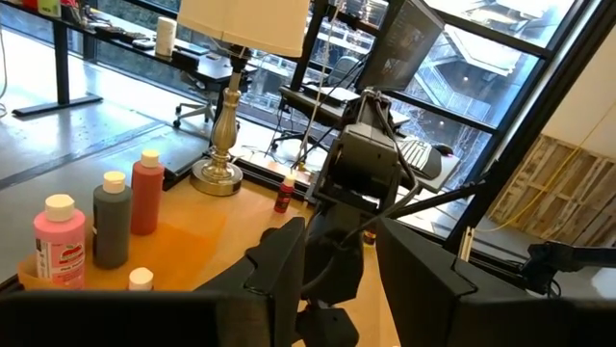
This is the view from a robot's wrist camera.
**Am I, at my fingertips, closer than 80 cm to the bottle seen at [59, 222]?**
Yes

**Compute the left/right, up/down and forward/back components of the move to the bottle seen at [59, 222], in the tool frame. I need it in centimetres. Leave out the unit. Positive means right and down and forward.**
[-31.5, 12.3, 23.3]

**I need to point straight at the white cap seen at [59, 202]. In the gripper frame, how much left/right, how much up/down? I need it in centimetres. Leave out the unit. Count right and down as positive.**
[-31.2, 10.0]

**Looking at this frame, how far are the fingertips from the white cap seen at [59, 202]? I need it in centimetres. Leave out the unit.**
40.4

